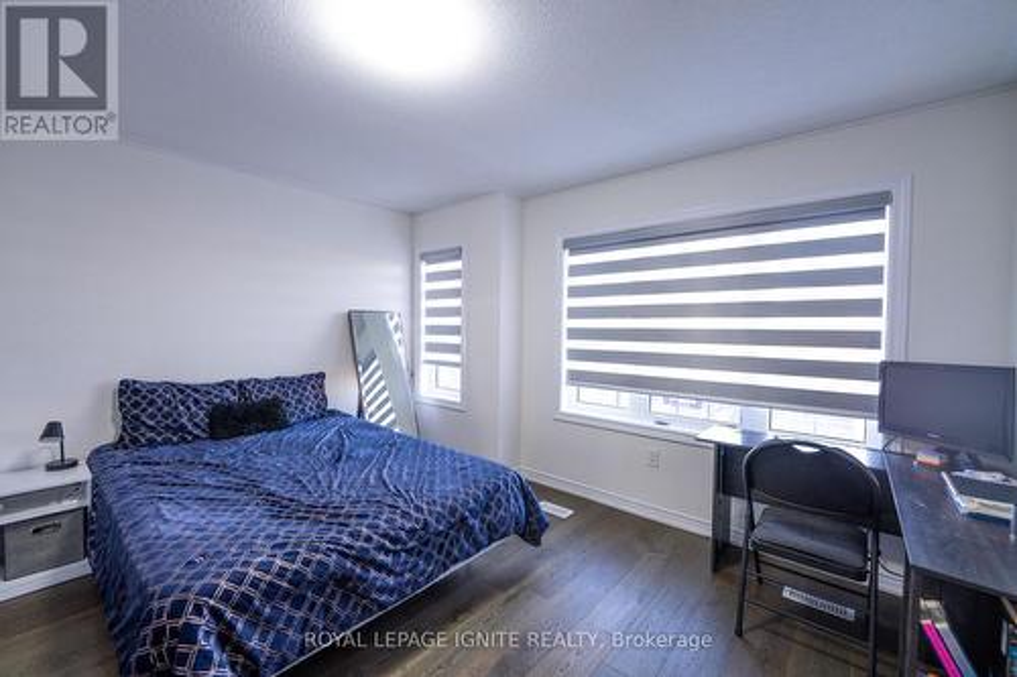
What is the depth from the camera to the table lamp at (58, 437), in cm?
229.1
